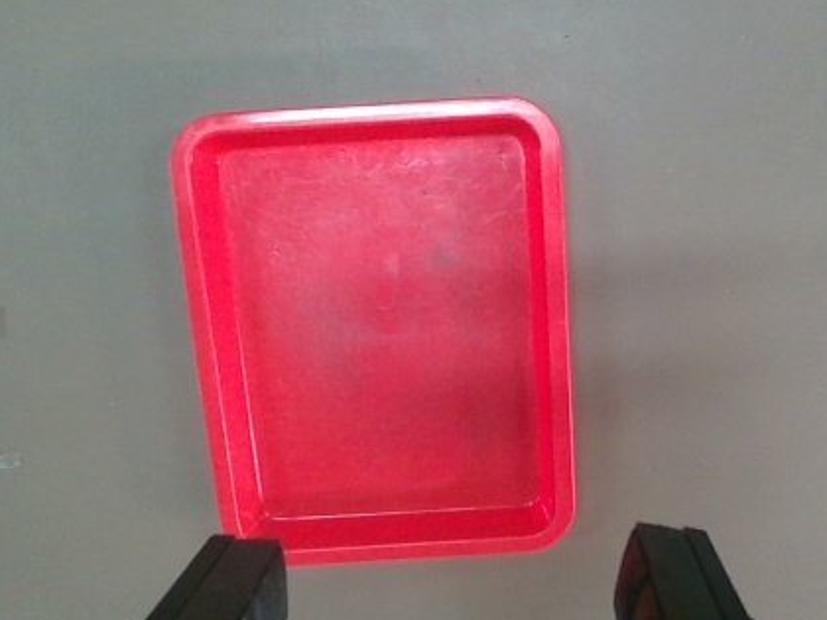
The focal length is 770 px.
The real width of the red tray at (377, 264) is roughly twenty-six centimetres.
